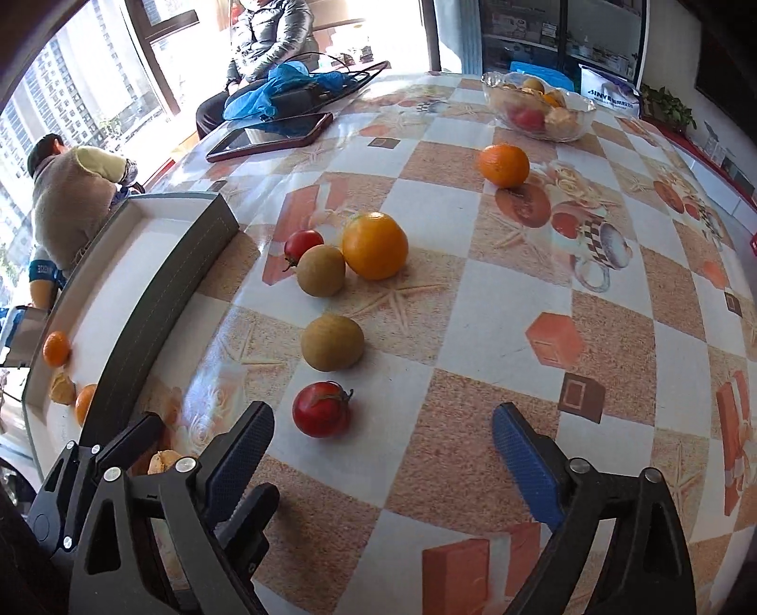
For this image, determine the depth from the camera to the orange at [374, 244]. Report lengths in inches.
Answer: 5.3
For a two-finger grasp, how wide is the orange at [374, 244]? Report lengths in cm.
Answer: 3.2
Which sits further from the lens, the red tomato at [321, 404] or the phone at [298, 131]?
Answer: phone
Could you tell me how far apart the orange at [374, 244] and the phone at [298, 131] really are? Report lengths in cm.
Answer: 22.9
